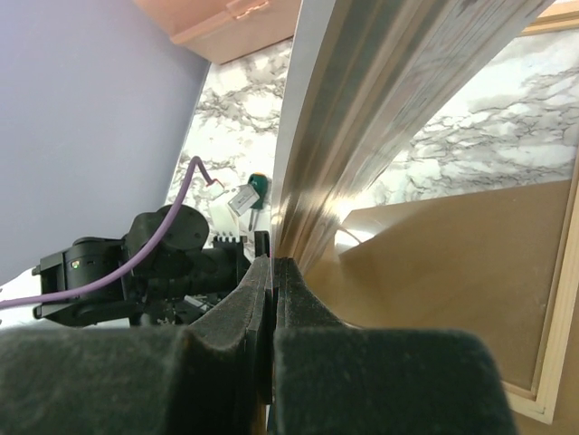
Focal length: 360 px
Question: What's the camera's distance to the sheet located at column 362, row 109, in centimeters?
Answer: 12.1

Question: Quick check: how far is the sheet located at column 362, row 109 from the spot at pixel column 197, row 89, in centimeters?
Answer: 82.4

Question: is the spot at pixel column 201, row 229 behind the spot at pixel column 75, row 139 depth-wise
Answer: No

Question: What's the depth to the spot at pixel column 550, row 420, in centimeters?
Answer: 32.4

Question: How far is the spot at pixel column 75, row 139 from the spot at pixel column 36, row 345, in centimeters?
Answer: 76.9

